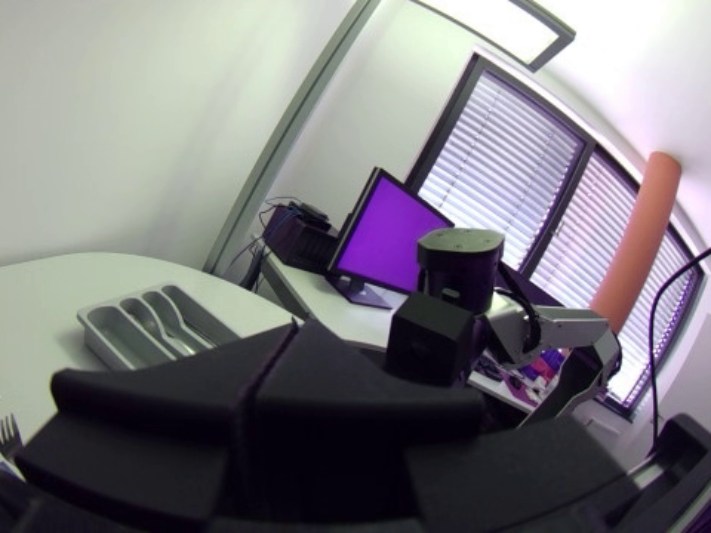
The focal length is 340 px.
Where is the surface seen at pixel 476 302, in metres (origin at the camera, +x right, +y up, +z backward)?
(0.090, -0.028, -0.238)

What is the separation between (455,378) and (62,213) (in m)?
0.768

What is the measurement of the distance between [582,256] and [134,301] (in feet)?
9.451

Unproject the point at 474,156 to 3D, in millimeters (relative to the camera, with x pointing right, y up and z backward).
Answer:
(885, 780, -2246)

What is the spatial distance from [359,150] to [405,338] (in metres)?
2.126

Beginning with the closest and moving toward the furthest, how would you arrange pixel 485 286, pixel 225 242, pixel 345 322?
pixel 485 286, pixel 225 242, pixel 345 322

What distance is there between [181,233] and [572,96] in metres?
2.822

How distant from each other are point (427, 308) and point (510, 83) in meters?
2.612

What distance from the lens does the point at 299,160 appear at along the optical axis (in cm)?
203.8

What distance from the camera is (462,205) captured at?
91.71 inches

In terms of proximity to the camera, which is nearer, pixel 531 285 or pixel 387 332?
pixel 387 332

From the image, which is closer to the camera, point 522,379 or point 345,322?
point 345,322

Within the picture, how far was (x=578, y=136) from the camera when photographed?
212.0 centimetres

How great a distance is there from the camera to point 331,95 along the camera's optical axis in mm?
1886

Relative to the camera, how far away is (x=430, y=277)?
0.758 feet

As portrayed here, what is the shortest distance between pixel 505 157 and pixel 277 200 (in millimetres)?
1717

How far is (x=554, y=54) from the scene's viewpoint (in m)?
0.752

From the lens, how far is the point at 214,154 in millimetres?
1001

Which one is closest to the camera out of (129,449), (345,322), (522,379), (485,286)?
(129,449)

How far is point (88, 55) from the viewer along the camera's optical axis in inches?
14.06

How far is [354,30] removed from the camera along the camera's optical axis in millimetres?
805

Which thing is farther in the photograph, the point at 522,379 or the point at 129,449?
the point at 522,379

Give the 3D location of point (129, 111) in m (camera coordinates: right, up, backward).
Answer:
(-0.486, 0.334, -0.552)
